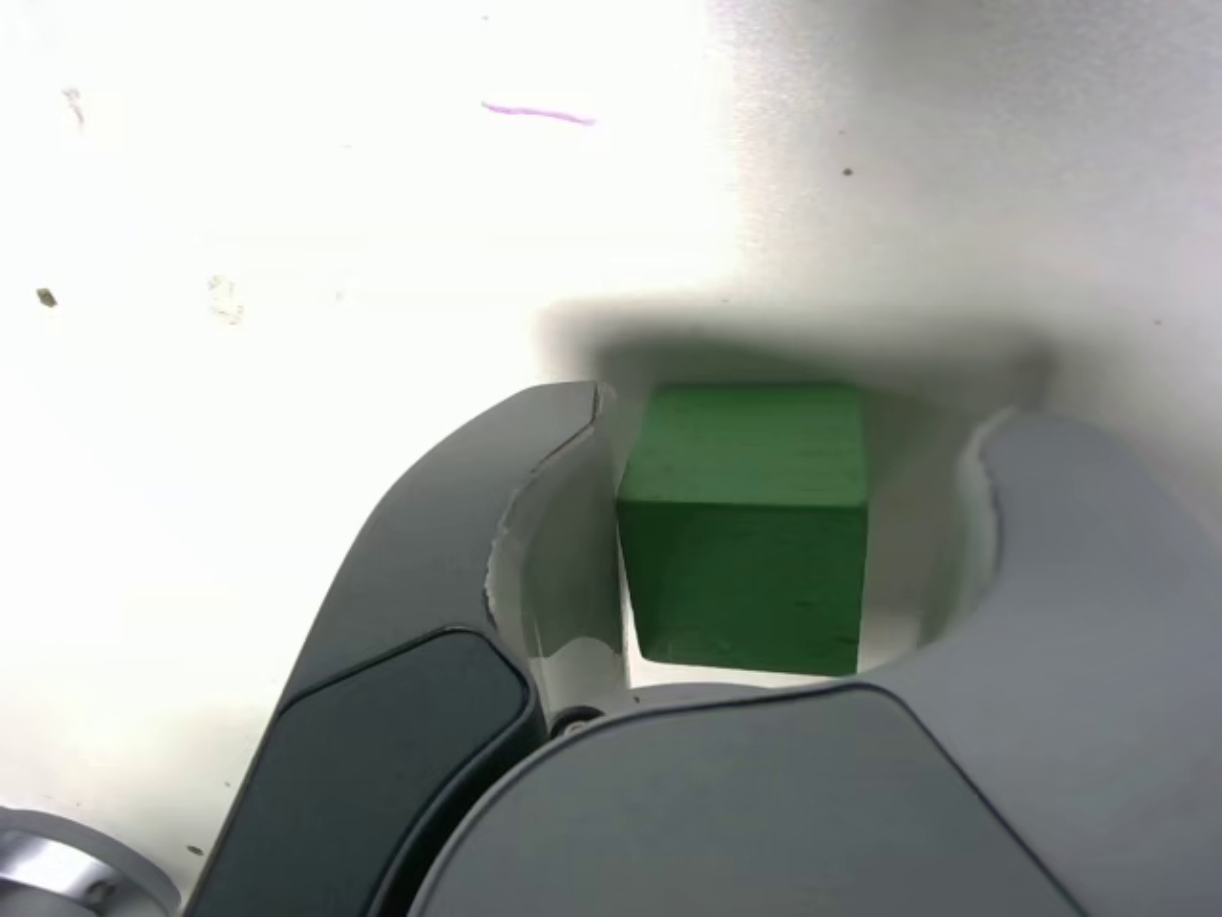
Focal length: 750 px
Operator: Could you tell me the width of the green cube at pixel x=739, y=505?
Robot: roughly 3.8 cm
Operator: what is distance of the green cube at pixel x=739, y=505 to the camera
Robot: 11.6 cm or so.
